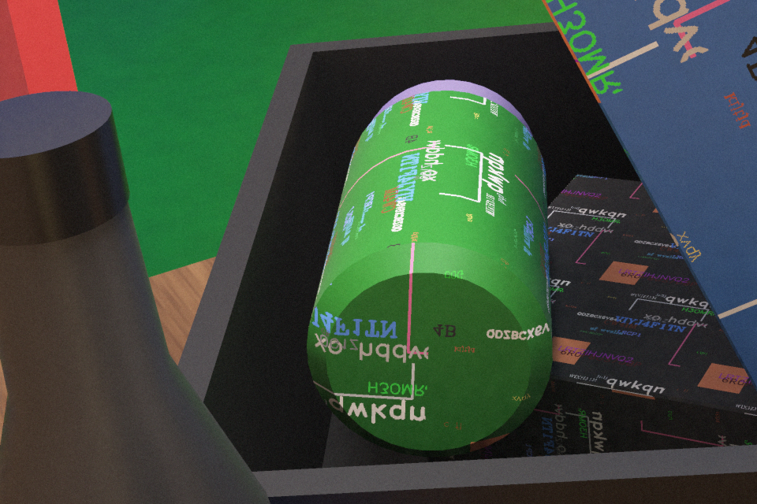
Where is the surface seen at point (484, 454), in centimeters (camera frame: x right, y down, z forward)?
(3.4, 6.5, 51.2)

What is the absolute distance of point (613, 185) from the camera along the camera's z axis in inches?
23.37

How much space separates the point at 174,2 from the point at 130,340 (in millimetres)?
3273

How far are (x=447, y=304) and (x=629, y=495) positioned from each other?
3.41 inches

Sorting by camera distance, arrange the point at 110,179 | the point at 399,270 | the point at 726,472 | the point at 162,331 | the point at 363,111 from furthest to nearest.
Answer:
1. the point at 363,111
2. the point at 399,270
3. the point at 726,472
4. the point at 162,331
5. the point at 110,179

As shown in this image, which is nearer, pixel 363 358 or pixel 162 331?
pixel 162 331

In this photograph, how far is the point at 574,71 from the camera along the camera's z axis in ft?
2.027

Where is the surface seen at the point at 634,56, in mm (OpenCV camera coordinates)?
(59, -45, 367)

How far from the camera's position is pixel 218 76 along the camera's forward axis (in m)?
3.052

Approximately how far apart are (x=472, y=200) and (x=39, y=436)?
184mm

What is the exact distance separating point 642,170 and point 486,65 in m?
0.245

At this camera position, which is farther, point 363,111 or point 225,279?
point 363,111

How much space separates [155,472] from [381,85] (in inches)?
13.61

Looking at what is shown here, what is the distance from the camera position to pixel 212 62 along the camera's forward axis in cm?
312.7

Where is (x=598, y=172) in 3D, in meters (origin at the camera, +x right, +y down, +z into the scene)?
(0.088, -0.032, 0.637)

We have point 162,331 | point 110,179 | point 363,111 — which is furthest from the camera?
point 363,111

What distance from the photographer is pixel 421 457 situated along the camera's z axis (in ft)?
1.882

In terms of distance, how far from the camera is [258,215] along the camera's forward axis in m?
0.497

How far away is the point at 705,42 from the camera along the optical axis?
36.3 centimetres

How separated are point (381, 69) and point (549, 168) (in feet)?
0.259

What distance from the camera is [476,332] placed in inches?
16.77

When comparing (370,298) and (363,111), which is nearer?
(370,298)

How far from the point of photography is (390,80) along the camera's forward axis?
625 millimetres
